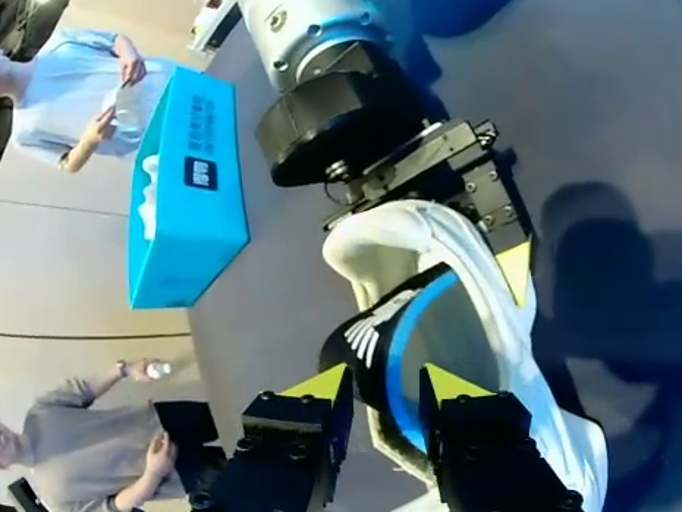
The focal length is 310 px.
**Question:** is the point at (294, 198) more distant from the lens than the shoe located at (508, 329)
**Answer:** yes

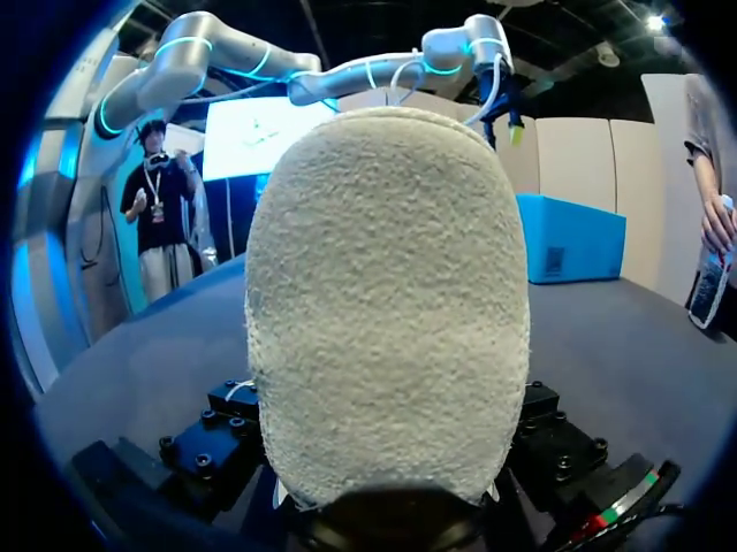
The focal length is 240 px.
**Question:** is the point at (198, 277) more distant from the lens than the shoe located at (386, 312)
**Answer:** yes

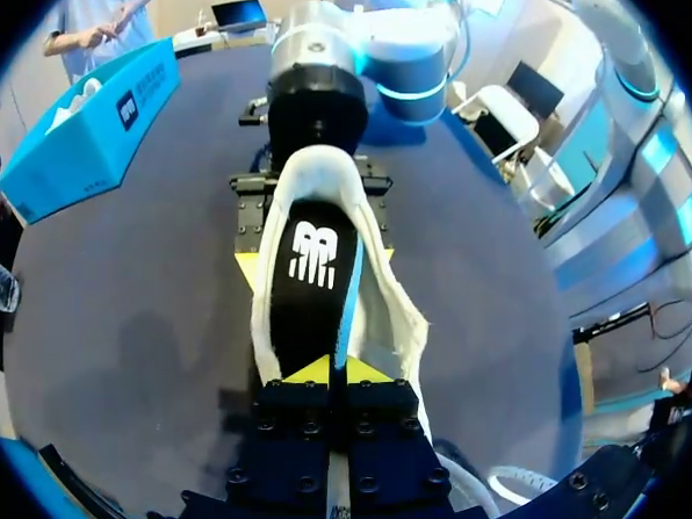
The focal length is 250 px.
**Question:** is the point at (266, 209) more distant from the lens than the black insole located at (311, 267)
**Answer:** yes

